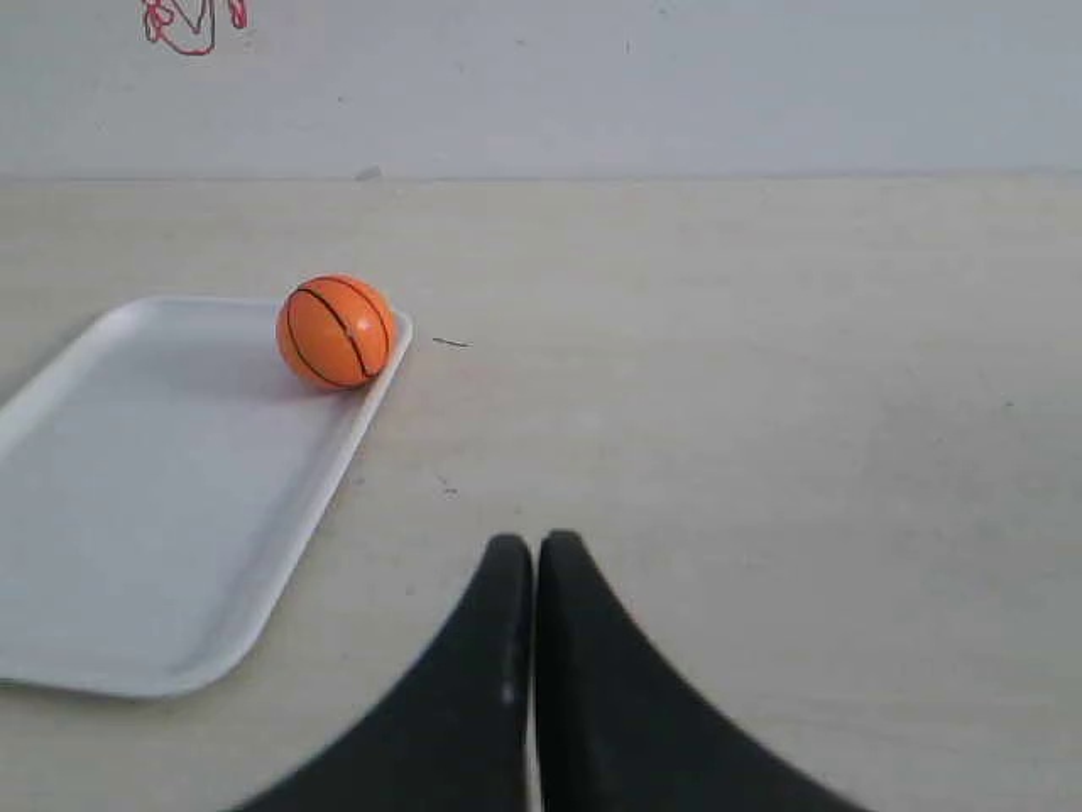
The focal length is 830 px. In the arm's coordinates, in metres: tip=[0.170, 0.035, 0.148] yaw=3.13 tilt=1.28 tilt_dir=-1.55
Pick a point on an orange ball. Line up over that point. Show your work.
Orange ball: pixel (335, 332)
Spot straight below the gripper: below the picture
Offset right in the picture ≈ -0.109 m
Offset up in the picture ≈ 0.263 m
Picture right, in the arm's axes = (cos(yaw), sin(yaw)) = (cos(3.13), sin(3.13)) = (-1.000, 0.012)
Picture up, in the arm's axes = (-sin(yaw), cos(yaw)) = (-0.012, -1.000)
Move = offset right * picture right + offset up * picture up = -0.109 * (-1.000, 0.012) + 0.263 * (-0.012, -1.000) = (0.106, -0.264) m
Target = tip + move = (0.170, 0.035) + (0.106, -0.264) = (0.276, -0.229) m
Length of the move = sqrt(0.106^2 + (-0.264)^2) = 0.284 m
Already lined up (within 0.02 m)? 0.284 >= 0.02, so no
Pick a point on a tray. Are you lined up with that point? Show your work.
Tray: pixel (154, 510)
Spot straight below the gripper: below the picture
Offset right in the picture ≈ -0.186 m
Offset up in the picture ≈ 0.189 m
Picture right, in the arm's axes = (cos(yaw), sin(yaw)) = (cos(3.13), sin(3.13)) = (-1.000, 0.012)
Picture up, in the arm's axes = (-sin(yaw), cos(yaw)) = (-0.012, -1.000)
Move = offset right * picture right + offset up * picture up = -0.186 * (-1.000, 0.012) + 0.189 * (-0.012, -1.000) = (0.184, -0.191) m
Target = tip + move = (0.170, 0.035) + (0.184, -0.191) = (0.354, -0.156) m
Length of the move = sqrt(0.184^2 + (-0.191)^2) = 0.265 m
Lined up (within 0.02 m)? 0.265 >= 0.02, so no
